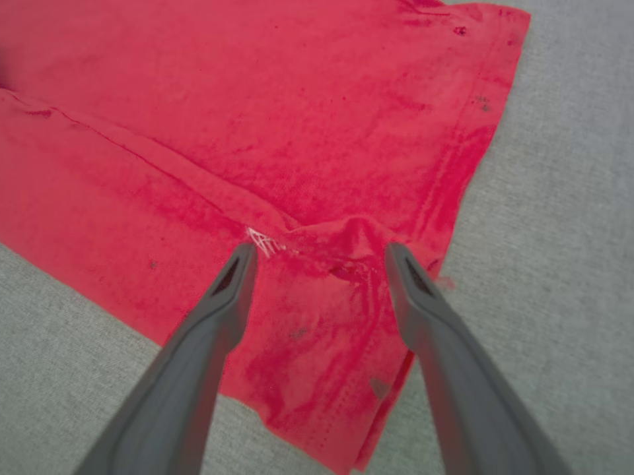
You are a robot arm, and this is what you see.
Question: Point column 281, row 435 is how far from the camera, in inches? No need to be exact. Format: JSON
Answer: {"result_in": 5}

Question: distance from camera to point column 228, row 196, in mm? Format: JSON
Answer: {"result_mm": 154}

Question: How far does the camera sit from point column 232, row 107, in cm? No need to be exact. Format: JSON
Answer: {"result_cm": 17}

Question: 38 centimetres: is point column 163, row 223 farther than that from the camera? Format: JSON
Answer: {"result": false}

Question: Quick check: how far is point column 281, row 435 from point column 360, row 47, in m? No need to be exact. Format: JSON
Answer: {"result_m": 0.20}

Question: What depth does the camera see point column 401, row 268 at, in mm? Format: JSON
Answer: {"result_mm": 95}

